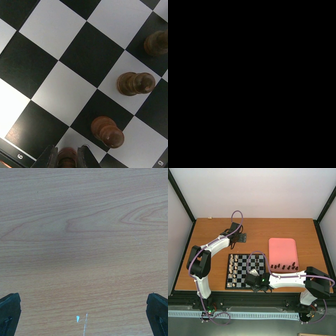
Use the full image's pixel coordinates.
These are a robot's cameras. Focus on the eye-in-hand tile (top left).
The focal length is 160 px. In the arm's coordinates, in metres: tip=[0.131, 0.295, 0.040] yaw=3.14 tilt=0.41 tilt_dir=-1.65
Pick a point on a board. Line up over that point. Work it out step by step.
Board: at (58, 88)
Going straight down, the gripper lands at: (68, 155)
Gap right in the image ≈ -0.007 m
Gap up in the image ≈ 0.040 m
Image right, in the arm's axes = (cos(yaw), sin(yaw)) = (cos(3.14), sin(3.14)) = (-1.000, 0.002)
Image up, in the arm's axes = (-sin(yaw), cos(yaw)) = (-0.002, -1.000)
Move = gap right · image right + gap up · image up = -0.007 · (-1.000, 0.002) + 0.040 · (-0.002, -1.000) = (0.007, -0.040) m
New position = tip + move = (0.131, 0.295) + (0.007, -0.040) = (0.138, 0.255) m
Length of the move = √(0.007² + (-0.040)²) = 0.041 m
Lined up already (within 0.02 m)? 0.041 ≥ 0.02, so no
